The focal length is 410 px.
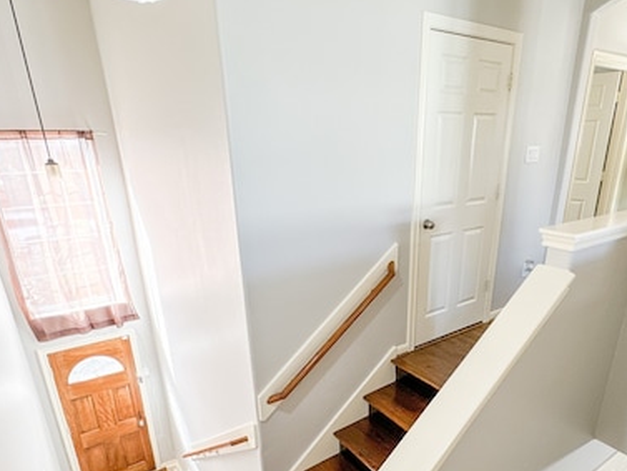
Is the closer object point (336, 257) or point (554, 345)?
point (554, 345)

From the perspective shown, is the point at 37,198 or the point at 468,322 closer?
the point at 468,322

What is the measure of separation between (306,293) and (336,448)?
3.45ft

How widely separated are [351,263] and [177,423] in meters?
3.17

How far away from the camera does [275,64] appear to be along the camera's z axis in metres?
1.89

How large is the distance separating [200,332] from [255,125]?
1.45 metres

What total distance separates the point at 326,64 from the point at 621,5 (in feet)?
9.85

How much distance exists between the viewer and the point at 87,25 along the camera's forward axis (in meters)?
3.89

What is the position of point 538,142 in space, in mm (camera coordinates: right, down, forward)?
(1712, -673, 3065)

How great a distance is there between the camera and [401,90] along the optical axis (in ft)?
7.51

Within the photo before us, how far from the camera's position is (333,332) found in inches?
86.7

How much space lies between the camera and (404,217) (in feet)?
7.92

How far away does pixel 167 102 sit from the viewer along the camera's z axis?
2.48 m

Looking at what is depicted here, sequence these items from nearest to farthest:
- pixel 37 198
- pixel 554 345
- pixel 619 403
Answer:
pixel 554 345
pixel 619 403
pixel 37 198

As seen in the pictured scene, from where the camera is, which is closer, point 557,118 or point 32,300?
point 557,118

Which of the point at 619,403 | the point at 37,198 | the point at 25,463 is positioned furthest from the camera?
the point at 37,198

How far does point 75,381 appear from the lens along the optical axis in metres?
4.20

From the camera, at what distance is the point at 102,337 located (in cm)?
421

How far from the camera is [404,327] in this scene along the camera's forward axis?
8.33 feet

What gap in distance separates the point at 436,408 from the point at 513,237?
2.22m

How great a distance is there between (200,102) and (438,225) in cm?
152

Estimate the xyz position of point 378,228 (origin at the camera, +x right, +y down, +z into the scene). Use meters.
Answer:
(0.38, -0.02, 2.31)

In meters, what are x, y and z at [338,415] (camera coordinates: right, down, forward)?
(0.16, 1.10, 2.31)
